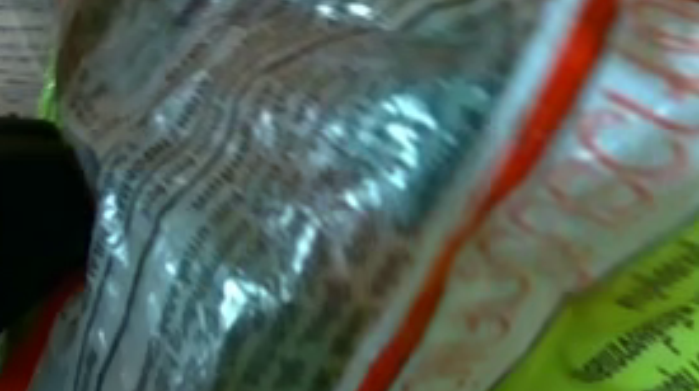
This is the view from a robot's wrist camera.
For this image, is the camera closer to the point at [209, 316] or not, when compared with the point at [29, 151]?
Yes
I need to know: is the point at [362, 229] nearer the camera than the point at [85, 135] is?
Yes
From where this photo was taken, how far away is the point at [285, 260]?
In camera coordinates, the point at [285, 260] has a depth of 7.6 cm.
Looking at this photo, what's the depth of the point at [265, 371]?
Judging by eye, the point at [265, 371] is 7.5 cm from the camera.
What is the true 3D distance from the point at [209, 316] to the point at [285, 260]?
The estimated distance from the point at [285, 260] to the point at [209, 316] is 1.0 cm.
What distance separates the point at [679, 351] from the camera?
The camera's distance to the point at [679, 351] comes out to 7.2 cm.
